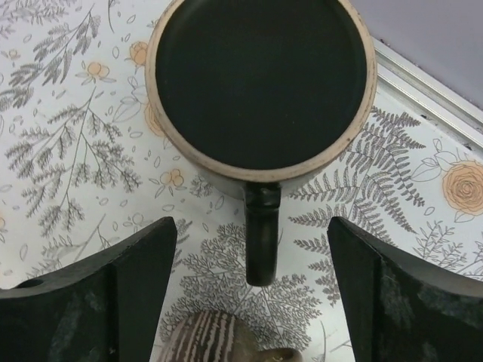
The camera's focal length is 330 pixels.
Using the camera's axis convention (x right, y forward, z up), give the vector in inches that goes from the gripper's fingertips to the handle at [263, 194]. (0.2, -0.2, 0.6)
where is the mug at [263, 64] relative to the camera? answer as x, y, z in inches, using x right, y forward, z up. (0.2, 5.7, 2.1)
